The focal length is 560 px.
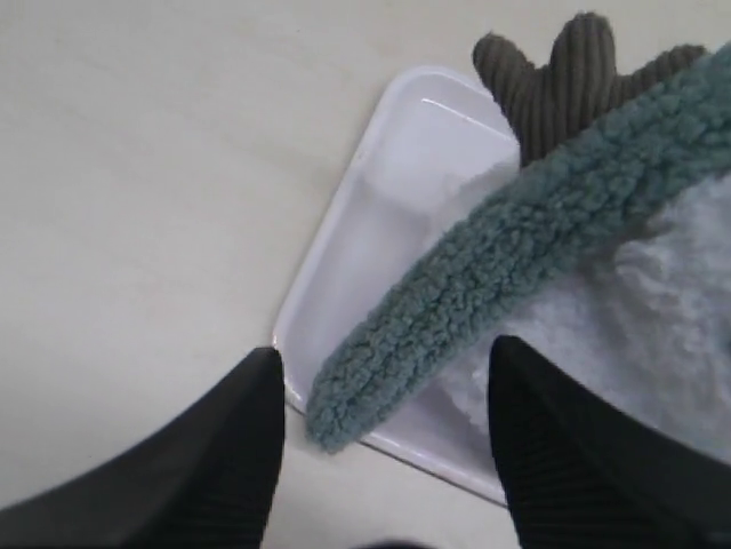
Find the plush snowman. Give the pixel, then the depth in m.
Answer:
(668,315), 0.152 m

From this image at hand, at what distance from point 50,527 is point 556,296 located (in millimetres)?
145

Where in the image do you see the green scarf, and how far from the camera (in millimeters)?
(514, 263), 170 millimeters

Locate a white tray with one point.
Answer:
[383,219]

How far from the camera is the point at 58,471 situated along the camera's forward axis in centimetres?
22.5

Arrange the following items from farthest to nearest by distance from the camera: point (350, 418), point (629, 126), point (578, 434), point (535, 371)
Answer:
1. point (350, 418)
2. point (629, 126)
3. point (535, 371)
4. point (578, 434)

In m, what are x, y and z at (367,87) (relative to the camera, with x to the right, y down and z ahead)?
(0.001, -0.091, 0.314)

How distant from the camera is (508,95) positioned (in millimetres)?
176

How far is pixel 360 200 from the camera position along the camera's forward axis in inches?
11.40

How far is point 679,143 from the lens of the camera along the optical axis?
142 millimetres

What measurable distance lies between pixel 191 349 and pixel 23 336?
67mm

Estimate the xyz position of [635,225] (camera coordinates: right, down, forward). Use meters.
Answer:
(0.075, -0.007, 0.157)

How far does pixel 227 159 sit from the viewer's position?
28.3cm

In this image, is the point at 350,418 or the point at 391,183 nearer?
the point at 350,418

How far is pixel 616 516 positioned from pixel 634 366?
12.7 cm

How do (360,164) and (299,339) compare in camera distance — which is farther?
(360,164)

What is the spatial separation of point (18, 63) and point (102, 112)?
0.151 feet

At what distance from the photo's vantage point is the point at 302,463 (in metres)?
0.245

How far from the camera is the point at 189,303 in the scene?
25.6 cm

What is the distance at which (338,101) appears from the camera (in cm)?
30.7
